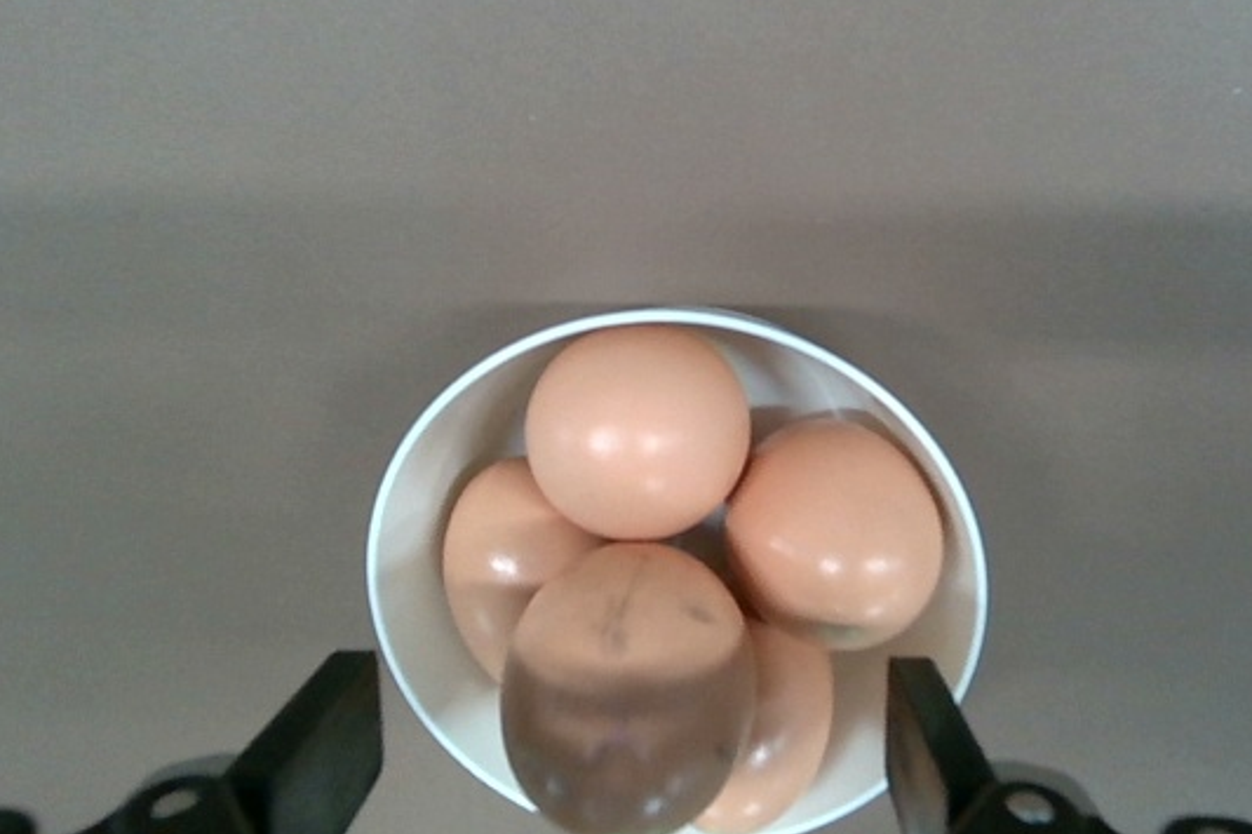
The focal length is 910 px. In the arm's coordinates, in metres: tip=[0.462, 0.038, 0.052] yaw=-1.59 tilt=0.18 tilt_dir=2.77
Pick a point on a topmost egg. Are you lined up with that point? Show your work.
Topmost egg: at (630, 710)
Spot straight below the gripper: (641, 679)
Offset right in the image ~ 0.002 m
Offset up in the image ~ 0.011 m (measured in the arm's xy plane; from this camera angle, the point appears below the landing spot)
Image right, in the arm's axes = (cos(yaw), sin(yaw)) = (cos(-1.59), sin(-1.59)) = (-0.019, -1.000)
Image up, in the arm's axes = (-sin(yaw), cos(yaw)) = (1.000, -0.019)
Move = offset right * image right + offset up * image up = 0.002 * (-0.019, -1.000) + 0.011 * (1.000, -0.019) = (0.011, -0.002) m
New position = tip + move = (0.462, 0.038) + (0.011, -0.002) = (0.473, 0.036) m
Length of the move = sqrt(0.011**2 + (-0.002)**2) = 0.011 m
Lined up (within 0.02 m)? 0.011 < 0.02, so yes
